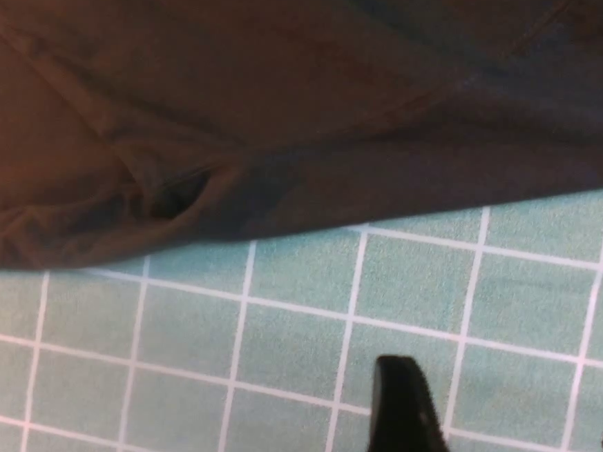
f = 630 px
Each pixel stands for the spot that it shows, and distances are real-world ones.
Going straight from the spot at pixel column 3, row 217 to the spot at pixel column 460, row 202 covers 21.0 cm.
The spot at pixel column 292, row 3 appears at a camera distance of 28.7 cm.
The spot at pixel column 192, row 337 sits 28.6 cm from the camera.
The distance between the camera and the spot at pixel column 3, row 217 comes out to 29.5 cm.
